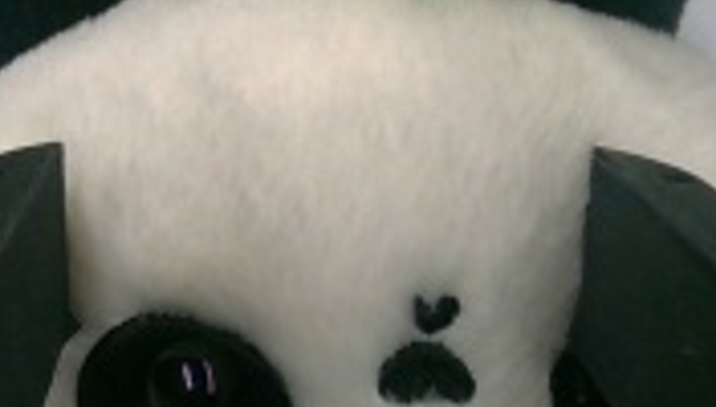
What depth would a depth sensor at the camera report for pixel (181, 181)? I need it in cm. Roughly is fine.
The depth is 11 cm.

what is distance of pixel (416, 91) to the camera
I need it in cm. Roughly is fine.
Approximately 11 cm.

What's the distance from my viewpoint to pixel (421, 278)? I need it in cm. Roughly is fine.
10 cm.

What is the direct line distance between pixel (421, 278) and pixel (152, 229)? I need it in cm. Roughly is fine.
Estimated: 3 cm.

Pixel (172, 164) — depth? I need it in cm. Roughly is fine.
Its depth is about 11 cm.

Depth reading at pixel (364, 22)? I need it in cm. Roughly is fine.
It's 12 cm away.

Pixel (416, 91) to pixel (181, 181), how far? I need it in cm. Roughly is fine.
I'd say 3 cm.

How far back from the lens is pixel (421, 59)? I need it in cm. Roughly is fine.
12 cm or so.

